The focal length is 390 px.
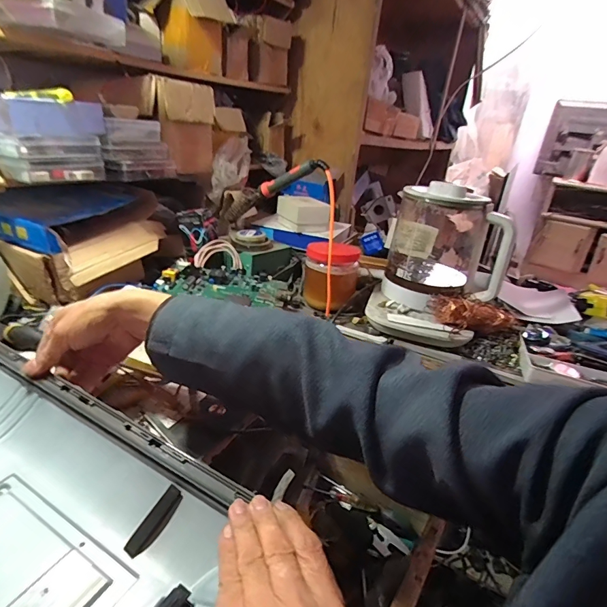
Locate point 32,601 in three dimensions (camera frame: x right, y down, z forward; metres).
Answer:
(-0.190, 0.209, 0.276)

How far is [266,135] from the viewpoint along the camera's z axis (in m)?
1.039

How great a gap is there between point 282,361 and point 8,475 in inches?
10.70

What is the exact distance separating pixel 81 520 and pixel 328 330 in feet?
0.854

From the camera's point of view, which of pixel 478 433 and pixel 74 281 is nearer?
pixel 478 433

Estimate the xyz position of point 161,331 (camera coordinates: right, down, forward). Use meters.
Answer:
(-0.137, 0.027, 0.380)

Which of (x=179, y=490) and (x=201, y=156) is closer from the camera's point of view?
(x=179, y=490)

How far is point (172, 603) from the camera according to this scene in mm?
266

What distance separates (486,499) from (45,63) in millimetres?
944

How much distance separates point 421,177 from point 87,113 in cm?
162.5

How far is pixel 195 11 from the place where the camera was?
2.353ft

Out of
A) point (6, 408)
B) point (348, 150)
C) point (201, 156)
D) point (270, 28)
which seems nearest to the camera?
point (6, 408)

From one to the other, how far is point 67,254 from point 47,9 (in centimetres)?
30.3

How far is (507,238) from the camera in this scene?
22.07 inches

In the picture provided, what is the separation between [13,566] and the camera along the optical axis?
29.5 centimetres

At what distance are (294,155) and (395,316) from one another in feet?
2.464

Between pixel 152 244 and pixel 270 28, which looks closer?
pixel 152 244

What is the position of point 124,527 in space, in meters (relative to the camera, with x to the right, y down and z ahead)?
(-0.147, 0.184, 0.323)

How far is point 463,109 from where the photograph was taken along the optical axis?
6.050ft

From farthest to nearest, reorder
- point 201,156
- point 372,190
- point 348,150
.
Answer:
point 372,190, point 348,150, point 201,156

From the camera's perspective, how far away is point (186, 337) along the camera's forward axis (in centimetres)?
37.0

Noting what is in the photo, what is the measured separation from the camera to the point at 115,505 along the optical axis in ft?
1.106

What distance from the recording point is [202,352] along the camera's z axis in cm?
36.3
